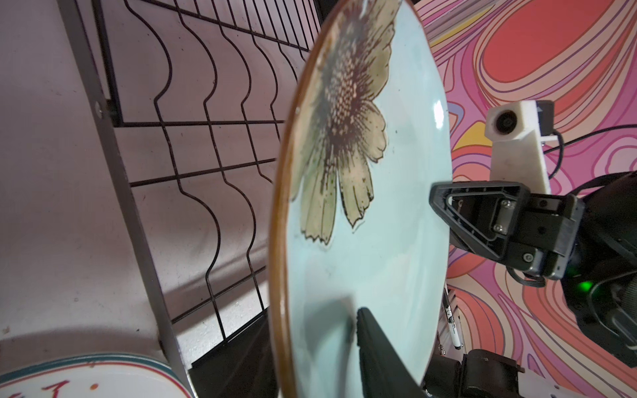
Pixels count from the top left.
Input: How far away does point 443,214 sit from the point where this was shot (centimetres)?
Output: Its depth is about 18.9 cm.
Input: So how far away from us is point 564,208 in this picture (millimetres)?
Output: Roughly 172 mm.
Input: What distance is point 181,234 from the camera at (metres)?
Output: I'd estimate 0.175 m.
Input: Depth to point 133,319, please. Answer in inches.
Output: Maybe 6.0 in.
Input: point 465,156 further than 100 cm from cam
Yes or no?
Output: No
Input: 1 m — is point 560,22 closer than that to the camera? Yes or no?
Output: Yes
